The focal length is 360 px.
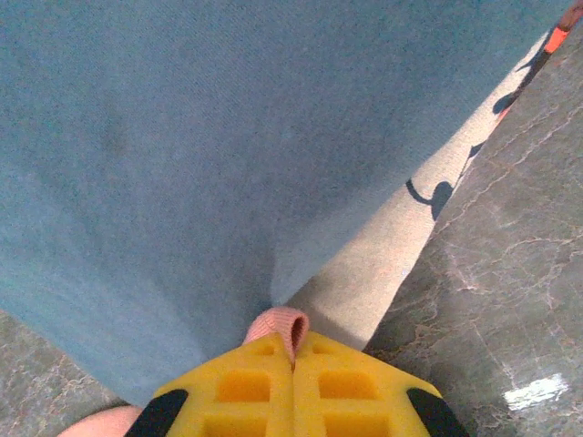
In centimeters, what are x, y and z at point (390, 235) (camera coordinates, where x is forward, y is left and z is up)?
(10.1, -2.7, -0.6)

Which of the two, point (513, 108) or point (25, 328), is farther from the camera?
point (25, 328)

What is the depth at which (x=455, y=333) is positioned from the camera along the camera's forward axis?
0.150 m

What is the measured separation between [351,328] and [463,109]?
2.99 inches

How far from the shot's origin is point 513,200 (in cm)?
14.0

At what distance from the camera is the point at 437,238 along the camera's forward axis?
0.148 metres

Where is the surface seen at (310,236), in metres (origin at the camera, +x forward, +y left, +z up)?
(0.102, -0.004, -0.006)

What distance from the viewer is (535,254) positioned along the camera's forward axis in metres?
0.139

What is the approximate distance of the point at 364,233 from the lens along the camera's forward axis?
101 millimetres

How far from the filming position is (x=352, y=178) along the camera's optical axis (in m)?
0.093

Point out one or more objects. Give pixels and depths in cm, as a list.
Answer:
- pale printed cloth [392,247]: 10.3 cm

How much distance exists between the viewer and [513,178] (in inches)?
5.46

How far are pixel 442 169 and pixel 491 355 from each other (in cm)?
9.9

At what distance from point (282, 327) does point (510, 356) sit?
0.112m

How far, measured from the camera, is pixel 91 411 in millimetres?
207

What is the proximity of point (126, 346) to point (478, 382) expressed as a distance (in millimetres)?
147

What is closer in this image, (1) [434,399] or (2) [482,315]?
(1) [434,399]

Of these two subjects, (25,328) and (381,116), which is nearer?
(381,116)
